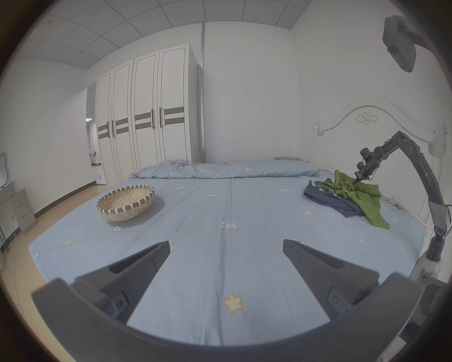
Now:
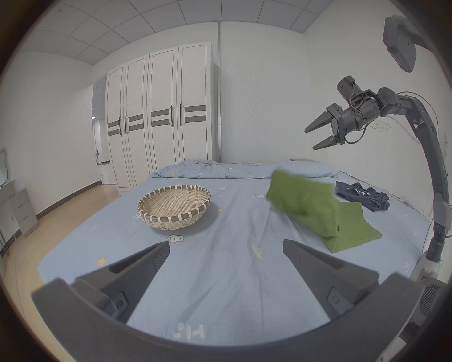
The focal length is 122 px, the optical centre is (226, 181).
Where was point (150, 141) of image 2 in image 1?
[134, 143]
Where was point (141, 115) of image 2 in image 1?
[126, 119]
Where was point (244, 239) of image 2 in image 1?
[165, 235]
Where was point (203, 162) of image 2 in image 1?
[178, 163]
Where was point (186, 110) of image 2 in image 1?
[165, 113]
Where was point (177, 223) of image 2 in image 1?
[116, 215]
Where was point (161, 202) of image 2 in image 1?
[122, 200]
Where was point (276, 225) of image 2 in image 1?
[204, 225]
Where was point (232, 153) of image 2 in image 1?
[215, 153]
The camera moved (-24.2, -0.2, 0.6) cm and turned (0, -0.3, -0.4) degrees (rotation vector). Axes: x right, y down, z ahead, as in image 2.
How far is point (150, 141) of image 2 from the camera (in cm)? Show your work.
Same point in image 1: (134, 143)
Lens distortion: too large to triangulate
Estimated depth ≈ 132.4 cm
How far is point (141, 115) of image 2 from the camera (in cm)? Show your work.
Same point in image 1: (126, 119)
Lens distortion: too large to triangulate
Estimated depth ≈ 121.3 cm
